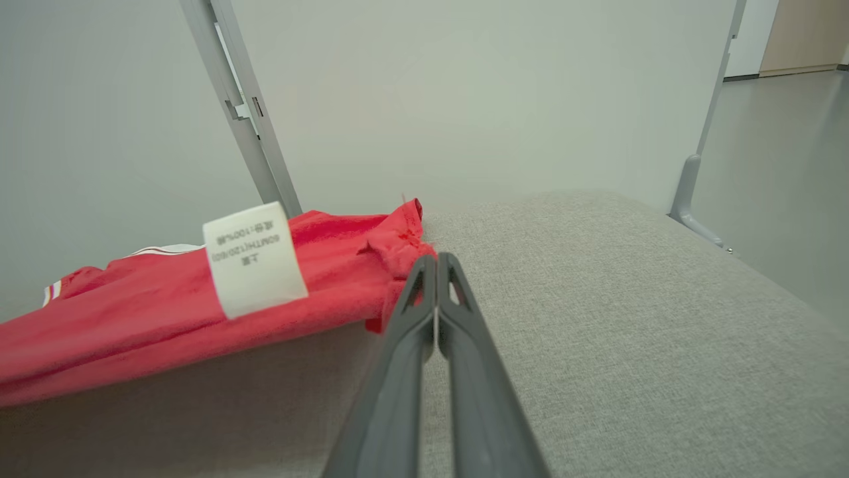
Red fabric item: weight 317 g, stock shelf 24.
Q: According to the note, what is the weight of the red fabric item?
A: 317 g
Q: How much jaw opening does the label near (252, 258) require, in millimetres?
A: 26 mm
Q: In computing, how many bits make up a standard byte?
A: Eight
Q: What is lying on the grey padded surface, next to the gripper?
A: A red garment
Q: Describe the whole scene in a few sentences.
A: A piece of red fabric with white stripes and a white printed tag lies on a grey textured surface. The dark tips of a gripper reach in from the bottom of the picture. Pale panels stand behind, and a smooth floor shows at the right.
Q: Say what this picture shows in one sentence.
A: A gripper is positioned beside a red cloth item with a white tag on a grey fabric surface.
